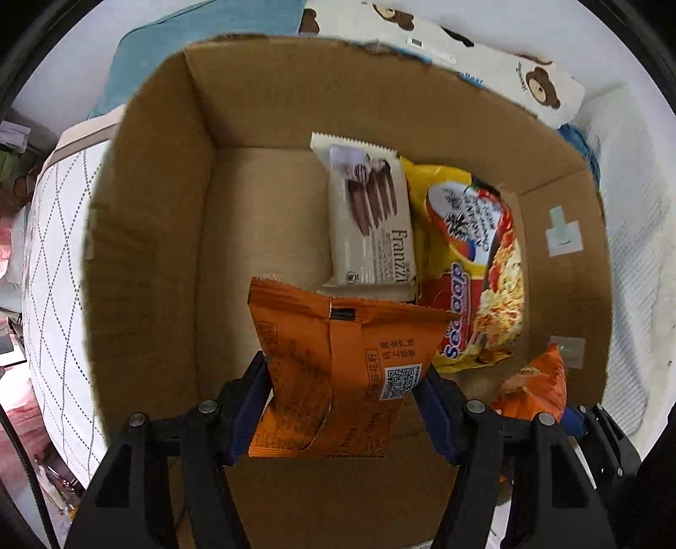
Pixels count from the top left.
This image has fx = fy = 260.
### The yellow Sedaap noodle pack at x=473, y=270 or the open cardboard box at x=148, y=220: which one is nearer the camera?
The open cardboard box

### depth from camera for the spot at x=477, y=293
About 17.0 cm

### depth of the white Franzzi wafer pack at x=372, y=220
About 16.5 cm

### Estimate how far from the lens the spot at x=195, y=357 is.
About 15.8 cm

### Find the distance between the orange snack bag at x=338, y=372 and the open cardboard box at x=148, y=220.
About 11.2 cm

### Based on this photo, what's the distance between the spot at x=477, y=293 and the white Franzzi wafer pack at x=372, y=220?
About 9.2 cm

